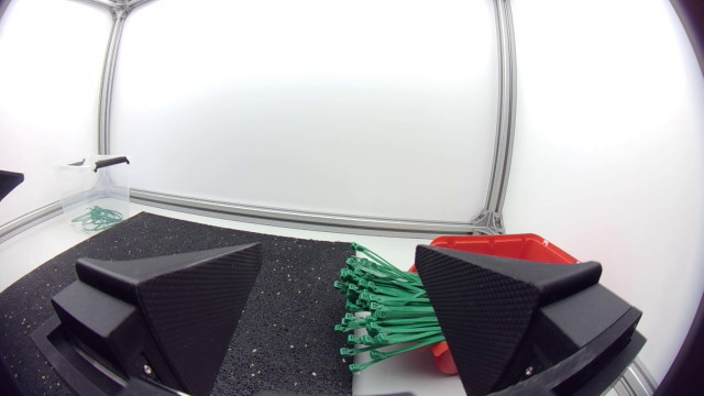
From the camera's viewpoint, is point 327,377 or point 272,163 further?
point 272,163

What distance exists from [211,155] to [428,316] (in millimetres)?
654

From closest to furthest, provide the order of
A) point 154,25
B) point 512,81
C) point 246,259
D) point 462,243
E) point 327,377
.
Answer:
point 246,259 → point 327,377 → point 462,243 → point 512,81 → point 154,25

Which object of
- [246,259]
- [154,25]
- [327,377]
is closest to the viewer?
[246,259]

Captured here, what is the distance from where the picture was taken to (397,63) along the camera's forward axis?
1.838 feet

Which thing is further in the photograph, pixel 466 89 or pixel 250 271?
pixel 466 89

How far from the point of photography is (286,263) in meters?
0.423

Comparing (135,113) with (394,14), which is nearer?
(394,14)

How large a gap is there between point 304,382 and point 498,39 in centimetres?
82.4

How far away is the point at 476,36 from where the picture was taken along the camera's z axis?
1.713 ft

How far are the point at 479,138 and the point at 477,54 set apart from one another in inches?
9.18

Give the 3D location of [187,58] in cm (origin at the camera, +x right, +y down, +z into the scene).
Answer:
(-46.1, -37.9, 57.4)

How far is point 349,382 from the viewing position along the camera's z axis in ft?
0.639

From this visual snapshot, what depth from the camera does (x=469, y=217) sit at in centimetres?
63.0

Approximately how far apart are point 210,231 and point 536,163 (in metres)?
0.752

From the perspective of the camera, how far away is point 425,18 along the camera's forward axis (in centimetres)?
52.4

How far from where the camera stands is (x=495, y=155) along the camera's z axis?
1.887ft

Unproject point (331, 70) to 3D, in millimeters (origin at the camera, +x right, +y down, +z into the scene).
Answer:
(-25, -283, 573)

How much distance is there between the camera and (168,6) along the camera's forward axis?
528mm

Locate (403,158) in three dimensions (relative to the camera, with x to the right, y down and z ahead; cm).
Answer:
(15.4, -6.7, 61.2)

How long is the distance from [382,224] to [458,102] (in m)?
0.371

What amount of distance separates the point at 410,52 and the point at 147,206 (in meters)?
0.901

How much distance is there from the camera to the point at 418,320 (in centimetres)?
20.7
